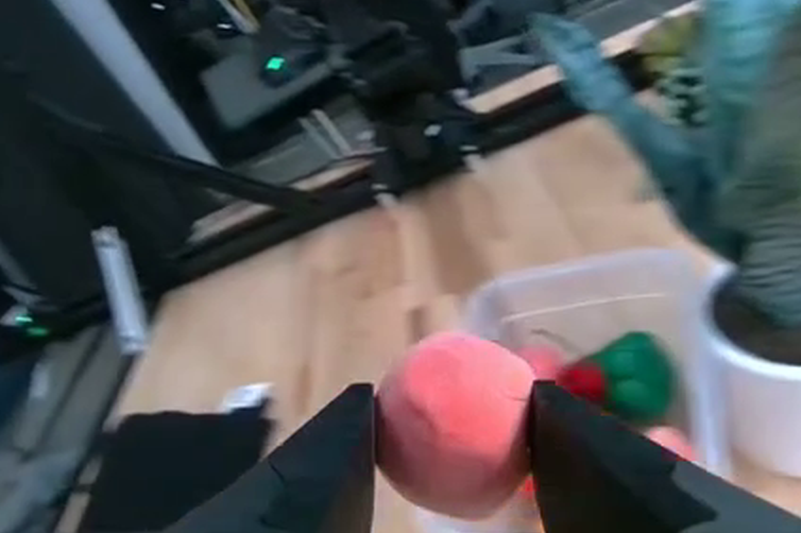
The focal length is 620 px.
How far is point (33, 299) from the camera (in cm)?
85.1
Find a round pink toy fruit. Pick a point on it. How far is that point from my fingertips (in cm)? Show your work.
Where the fingertips would meet: pixel (461, 408), depth ≈ 10.9 cm
Round pink toy fruit: pixel (456, 422), depth ≈ 9.6 cm
Ahead = object depth - fingertip depth = 9.6 - 10.9 = -1.3 cm
Right of the fingertips ≈ -0.2 cm
Down from the fingertips ≈ 0.0 cm
Total distance = sqrt(ahead^2 + right^2 + down^2) = sqrt((-1.3)^2 + (-0.2)^2 + 0.0^2) = 1.3 cm
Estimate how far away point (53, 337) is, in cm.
82.1
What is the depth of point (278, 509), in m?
0.063
